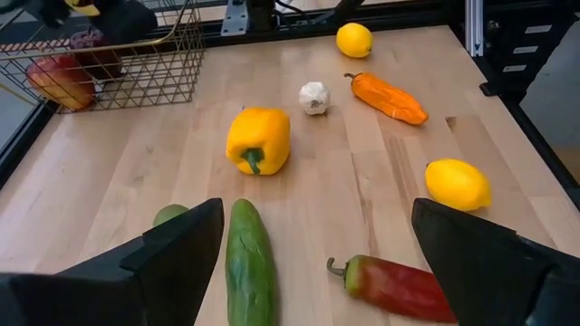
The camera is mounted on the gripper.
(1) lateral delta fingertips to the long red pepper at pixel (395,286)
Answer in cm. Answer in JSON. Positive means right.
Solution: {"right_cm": 7.9}
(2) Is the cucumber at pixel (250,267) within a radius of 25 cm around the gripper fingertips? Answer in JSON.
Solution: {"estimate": true}
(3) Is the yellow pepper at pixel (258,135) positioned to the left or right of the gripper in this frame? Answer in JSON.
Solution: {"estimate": "left"}
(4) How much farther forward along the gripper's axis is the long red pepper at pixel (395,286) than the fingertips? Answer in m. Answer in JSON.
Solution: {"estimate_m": 0.106}
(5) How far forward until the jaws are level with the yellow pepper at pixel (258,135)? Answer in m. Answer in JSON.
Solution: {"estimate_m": 0.228}
